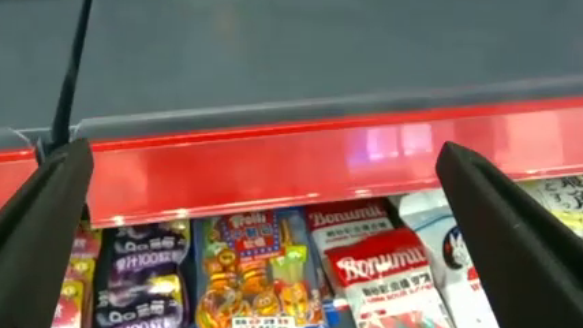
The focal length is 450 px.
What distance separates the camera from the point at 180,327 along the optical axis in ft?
1.745

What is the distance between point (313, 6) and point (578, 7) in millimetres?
163

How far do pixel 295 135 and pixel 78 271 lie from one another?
0.467m

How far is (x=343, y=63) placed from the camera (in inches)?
9.48

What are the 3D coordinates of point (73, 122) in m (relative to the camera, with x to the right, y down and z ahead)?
(-0.100, -0.019, 0.194)

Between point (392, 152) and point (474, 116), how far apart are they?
0.042m

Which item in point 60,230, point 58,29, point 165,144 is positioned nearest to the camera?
point 60,230

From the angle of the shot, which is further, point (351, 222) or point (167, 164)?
point (351, 222)

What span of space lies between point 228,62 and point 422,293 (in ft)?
1.461

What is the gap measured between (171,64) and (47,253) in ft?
0.526

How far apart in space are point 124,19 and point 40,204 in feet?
0.666

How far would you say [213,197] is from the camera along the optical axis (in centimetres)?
21.0

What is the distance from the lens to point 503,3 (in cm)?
30.1

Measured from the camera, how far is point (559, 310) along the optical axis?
8.4cm

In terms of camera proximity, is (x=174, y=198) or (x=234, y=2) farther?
(x=234, y=2)

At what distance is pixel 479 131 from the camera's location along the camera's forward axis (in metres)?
0.228

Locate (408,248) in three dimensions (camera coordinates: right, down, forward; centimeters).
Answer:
(15.1, 11.1, 60.6)

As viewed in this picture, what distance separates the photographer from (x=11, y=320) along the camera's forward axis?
2.81 inches

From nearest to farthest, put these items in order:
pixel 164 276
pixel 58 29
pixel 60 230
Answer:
pixel 60 230, pixel 58 29, pixel 164 276

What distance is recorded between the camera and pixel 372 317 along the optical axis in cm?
55.6

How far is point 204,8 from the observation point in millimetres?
278

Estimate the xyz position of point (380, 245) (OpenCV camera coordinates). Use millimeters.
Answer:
(115, 109, 609)

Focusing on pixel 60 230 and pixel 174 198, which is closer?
pixel 60 230
